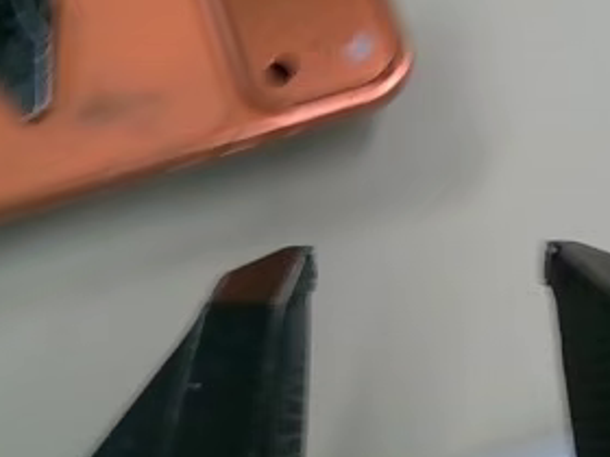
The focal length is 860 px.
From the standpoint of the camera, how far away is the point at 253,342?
73 mm

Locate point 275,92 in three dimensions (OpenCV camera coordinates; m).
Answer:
(-0.007, -0.034, 0.216)

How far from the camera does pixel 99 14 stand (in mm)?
222

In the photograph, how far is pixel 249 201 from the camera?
0.242 meters

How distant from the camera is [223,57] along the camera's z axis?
219 mm

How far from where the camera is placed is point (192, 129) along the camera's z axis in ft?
0.705

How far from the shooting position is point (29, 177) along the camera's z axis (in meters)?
0.212

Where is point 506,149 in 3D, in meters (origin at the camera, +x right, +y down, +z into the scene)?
(0.058, -0.023, 0.241)

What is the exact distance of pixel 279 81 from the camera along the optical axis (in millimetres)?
220

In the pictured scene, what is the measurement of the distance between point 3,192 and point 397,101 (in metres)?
0.114

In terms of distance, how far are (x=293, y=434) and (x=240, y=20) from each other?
6.34 inches

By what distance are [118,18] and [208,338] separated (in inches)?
6.49

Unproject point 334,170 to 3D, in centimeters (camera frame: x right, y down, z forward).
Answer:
(0.9, -1.7, 24.5)

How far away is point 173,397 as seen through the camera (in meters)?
0.069

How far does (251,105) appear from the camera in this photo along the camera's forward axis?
0.216m
